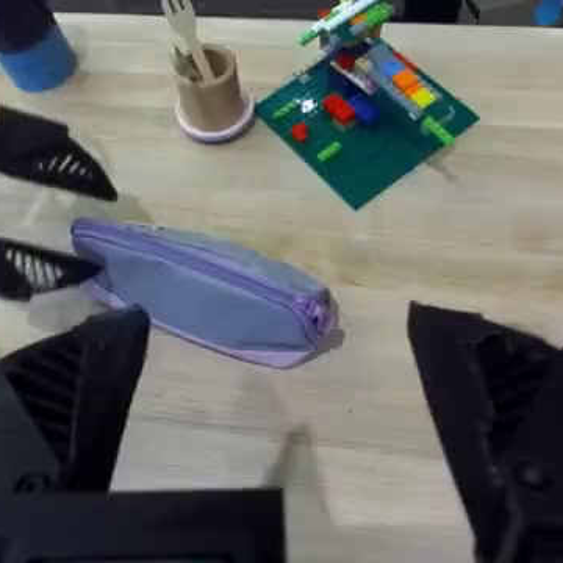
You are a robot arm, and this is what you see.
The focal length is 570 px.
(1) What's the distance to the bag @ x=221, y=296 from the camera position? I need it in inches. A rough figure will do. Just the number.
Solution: 16
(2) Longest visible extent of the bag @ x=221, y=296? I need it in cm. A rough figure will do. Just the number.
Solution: 21
